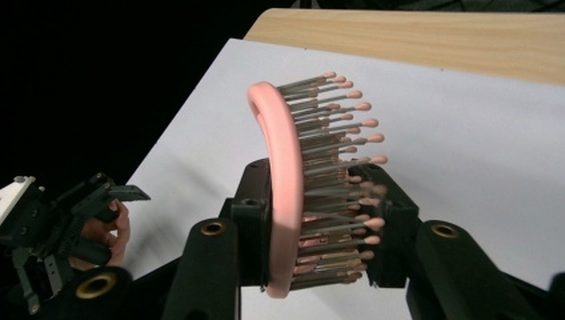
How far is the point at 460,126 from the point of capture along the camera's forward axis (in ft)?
0.877

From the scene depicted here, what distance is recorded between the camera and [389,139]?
29.9 cm

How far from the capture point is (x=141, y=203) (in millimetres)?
486

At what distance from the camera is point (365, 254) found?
8.2cm

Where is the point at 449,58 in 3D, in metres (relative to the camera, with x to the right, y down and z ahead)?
(0.188, -0.114, 0.322)

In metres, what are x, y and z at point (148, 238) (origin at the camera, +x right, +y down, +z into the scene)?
(-0.203, 0.119, 0.438)

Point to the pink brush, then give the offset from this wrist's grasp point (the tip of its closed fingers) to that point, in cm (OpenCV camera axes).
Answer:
[287,194], offset (-0.8, 0.2, -3.9)

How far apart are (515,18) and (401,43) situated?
11.3 cm

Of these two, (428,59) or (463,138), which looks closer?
(463,138)

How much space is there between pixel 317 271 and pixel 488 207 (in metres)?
0.212

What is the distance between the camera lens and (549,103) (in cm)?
23.8

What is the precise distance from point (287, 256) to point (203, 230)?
0.023m

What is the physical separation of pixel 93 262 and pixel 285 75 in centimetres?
34.9

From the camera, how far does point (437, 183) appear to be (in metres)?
0.257

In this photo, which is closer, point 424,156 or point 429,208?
point 429,208

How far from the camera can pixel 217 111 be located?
48.1 cm

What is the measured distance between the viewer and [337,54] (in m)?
0.389

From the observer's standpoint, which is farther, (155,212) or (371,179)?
(155,212)
